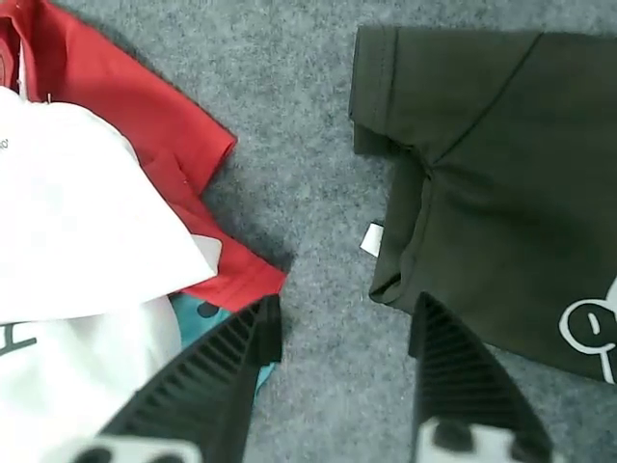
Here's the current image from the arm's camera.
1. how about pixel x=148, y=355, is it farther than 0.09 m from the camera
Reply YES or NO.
YES
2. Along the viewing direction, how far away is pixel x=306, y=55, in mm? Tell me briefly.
Pixel x=306, y=55 has a depth from the camera of 224 mm.
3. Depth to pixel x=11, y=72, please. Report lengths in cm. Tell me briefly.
From the viewpoint of this photo, pixel x=11, y=72 is 22.3 cm away.
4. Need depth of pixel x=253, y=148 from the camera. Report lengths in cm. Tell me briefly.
The camera sees pixel x=253, y=148 at a depth of 22.9 cm.
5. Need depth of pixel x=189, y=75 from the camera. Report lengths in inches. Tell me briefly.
Relative to the camera, pixel x=189, y=75 sits at a depth of 9.1 in.
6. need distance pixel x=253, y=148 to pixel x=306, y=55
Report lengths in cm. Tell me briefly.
Straight-line distance, pixel x=253, y=148 to pixel x=306, y=55: 5.4 cm.
